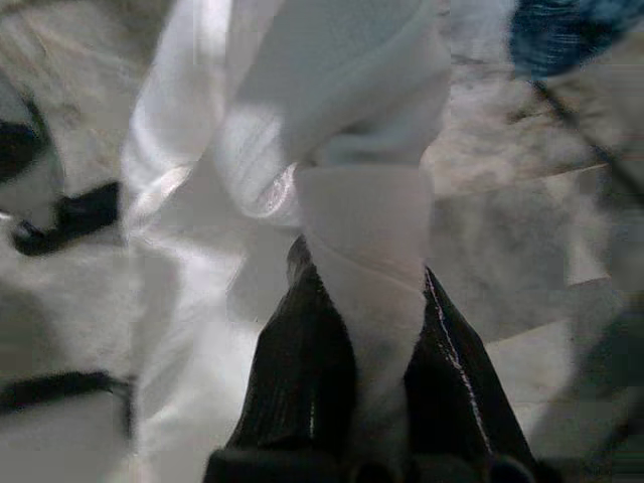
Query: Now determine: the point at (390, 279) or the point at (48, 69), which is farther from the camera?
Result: the point at (48, 69)
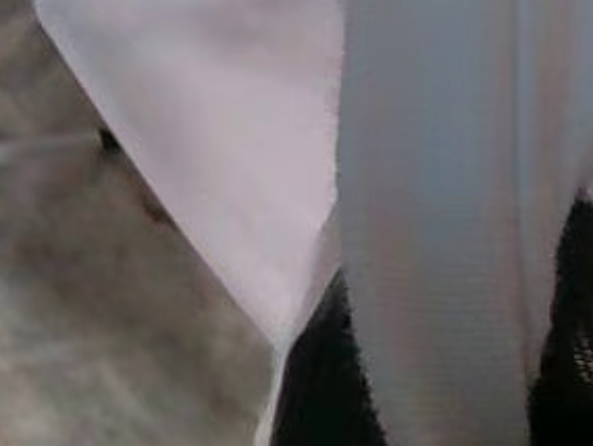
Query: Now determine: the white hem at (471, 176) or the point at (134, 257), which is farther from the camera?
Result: the point at (134, 257)
